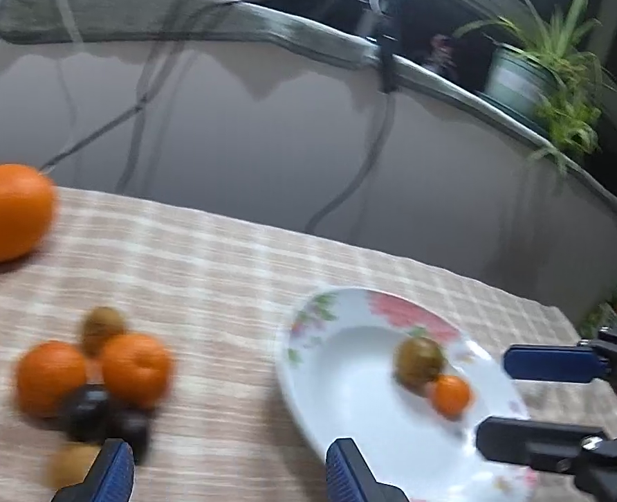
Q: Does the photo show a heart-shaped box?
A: No.
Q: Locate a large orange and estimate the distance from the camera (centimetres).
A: (2, 211), 20.9 cm
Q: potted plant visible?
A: Yes.
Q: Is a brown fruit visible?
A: Yes.
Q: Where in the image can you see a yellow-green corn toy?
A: I can't see the yellow-green corn toy here.
